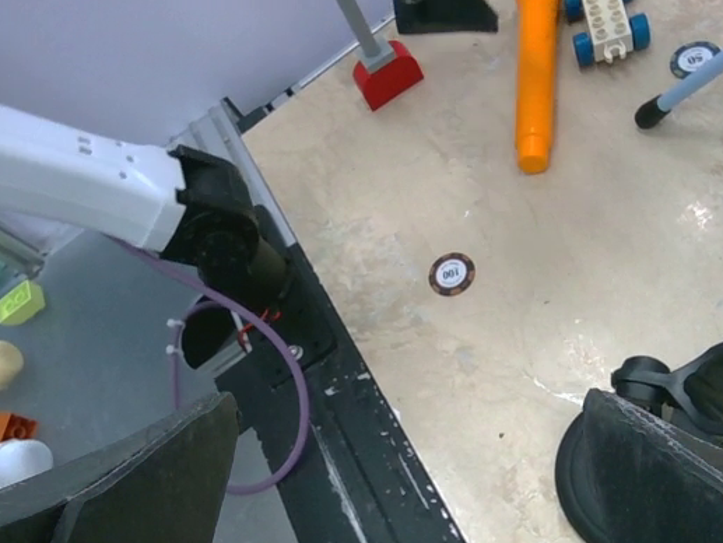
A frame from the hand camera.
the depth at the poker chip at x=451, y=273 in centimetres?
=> Roughly 51.0 centimeters.
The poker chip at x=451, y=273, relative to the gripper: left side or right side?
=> Right.
